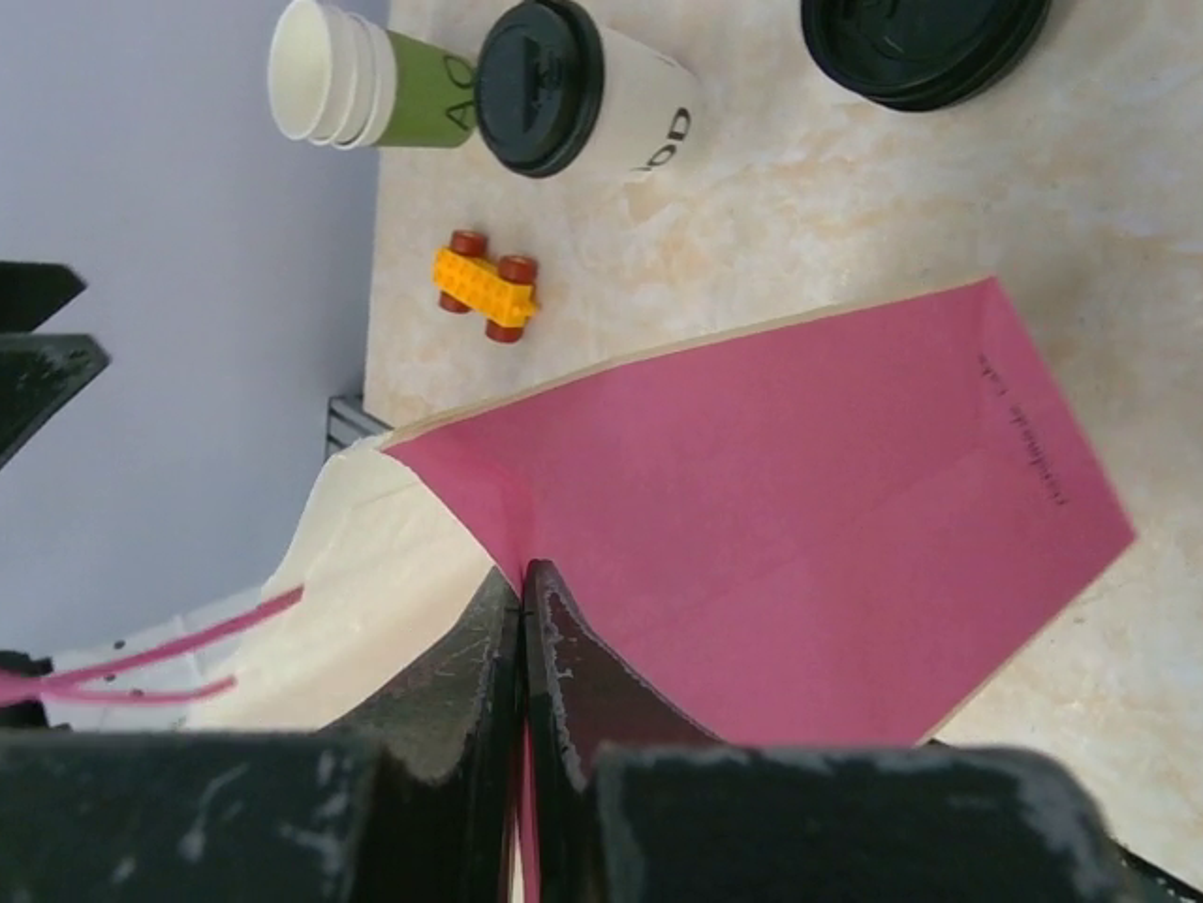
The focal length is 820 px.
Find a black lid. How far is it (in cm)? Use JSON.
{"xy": [914, 51], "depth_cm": 34.8}
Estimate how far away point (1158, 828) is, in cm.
35.7
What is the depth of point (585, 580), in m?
0.15
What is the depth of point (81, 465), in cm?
71.8
